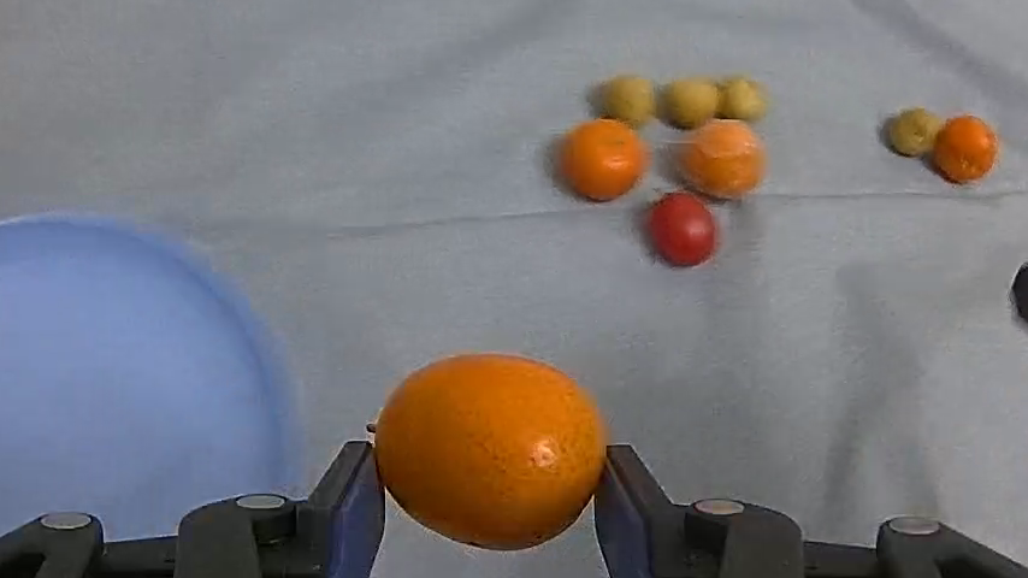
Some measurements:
Q1. right or left: where does the red tomato located at (679,228) have to go to get to the blue plate located at (37,394)?
A1. left

Q2. In the wrist camera image, does the red tomato located at (679,228) need to be moved right or left to be at the grey cloth located at (158,94)?
A2. left

Q3. Is the red tomato located at (679,228) too wide to fit between the fingers when they open to 0.02m? (yes/no)
A3. Yes

Q4. quick one: in the image, would the blue plate located at (37,394) go down or up to get to the red tomato located at (679,228)?
A4. up

Q5. If the red tomato located at (679,228) is your reference, is the grey cloth located at (158,94) up or down in this image?
A5. up

